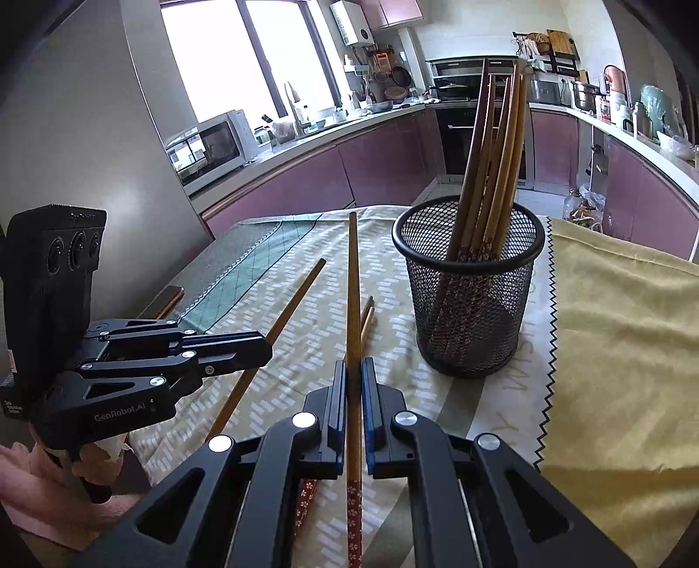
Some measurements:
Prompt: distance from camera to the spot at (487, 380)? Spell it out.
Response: one hundred sixty-five millimetres

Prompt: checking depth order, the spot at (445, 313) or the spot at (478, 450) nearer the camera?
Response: the spot at (478, 450)

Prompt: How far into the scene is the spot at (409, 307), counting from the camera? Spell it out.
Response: two hundred thirty-nine millimetres

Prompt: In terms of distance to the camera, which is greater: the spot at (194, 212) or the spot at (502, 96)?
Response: the spot at (502, 96)

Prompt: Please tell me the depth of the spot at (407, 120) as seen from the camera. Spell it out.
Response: one thousand six hundred sixty-eight millimetres

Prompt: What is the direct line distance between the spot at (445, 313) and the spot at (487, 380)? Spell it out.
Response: sixty-nine millimetres

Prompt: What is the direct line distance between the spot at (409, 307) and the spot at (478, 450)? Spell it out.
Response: one hundred eighty-one millimetres

